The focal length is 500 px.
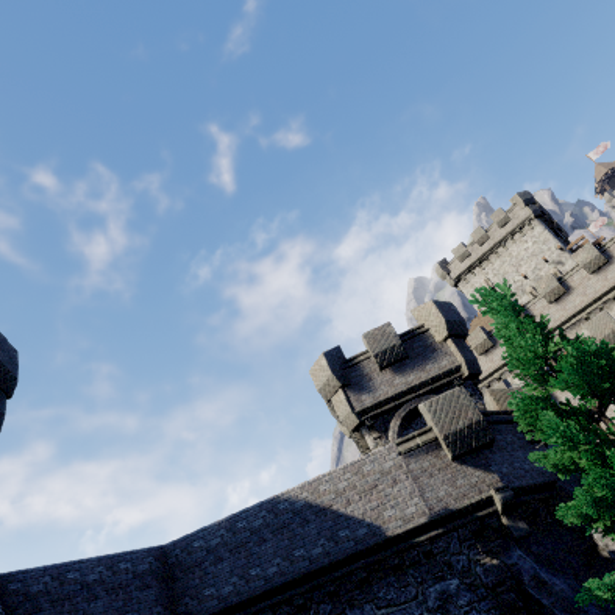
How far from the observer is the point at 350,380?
21816mm

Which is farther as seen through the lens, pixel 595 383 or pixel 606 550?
pixel 606 550

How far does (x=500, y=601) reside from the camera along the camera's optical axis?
12813mm

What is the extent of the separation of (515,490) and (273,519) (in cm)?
722

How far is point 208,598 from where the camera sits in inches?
560

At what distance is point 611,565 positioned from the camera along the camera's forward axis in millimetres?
12809

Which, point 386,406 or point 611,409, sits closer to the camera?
point 386,406

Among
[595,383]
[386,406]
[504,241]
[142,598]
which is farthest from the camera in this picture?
[504,241]

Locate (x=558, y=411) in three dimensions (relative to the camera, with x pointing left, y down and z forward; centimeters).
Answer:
(-537, 230, 1092)

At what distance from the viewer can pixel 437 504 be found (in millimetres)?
14184

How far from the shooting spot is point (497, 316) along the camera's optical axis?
41.6ft

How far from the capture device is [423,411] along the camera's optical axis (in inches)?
617

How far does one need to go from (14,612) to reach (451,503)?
12534mm

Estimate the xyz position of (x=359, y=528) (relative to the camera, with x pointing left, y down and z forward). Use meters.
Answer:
(-1.54, 6.60, 14.31)

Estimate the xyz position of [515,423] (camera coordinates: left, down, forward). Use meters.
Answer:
(-6.87, 3.94, 16.67)

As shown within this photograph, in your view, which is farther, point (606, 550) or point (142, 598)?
point (142, 598)

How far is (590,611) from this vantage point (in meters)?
11.6

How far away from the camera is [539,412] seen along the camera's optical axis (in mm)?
10932

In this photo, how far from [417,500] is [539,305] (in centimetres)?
2693

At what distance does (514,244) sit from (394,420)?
127 feet

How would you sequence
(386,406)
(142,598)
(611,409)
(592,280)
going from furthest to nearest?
(592,280) → (611,409) → (386,406) → (142,598)

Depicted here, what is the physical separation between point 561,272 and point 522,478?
130 ft

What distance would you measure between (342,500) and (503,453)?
5.09m
